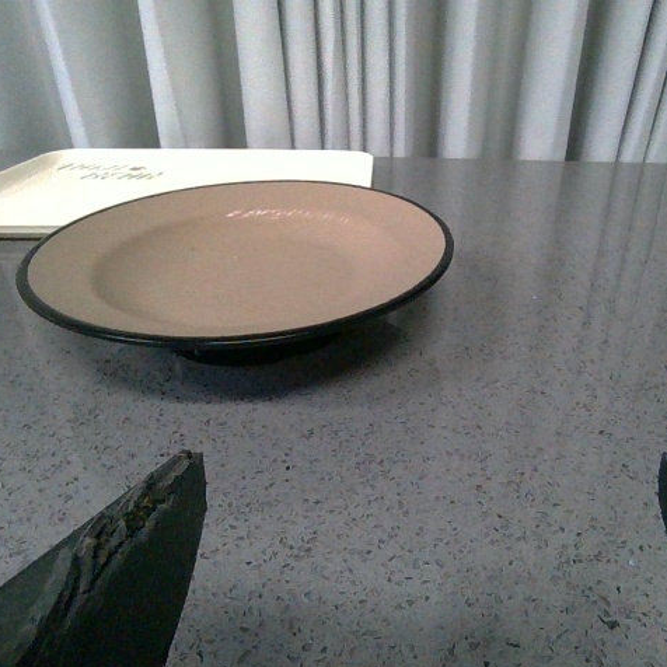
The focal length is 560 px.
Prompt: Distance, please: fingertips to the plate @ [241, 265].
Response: 27.5 cm

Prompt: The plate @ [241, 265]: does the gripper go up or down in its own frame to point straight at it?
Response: down

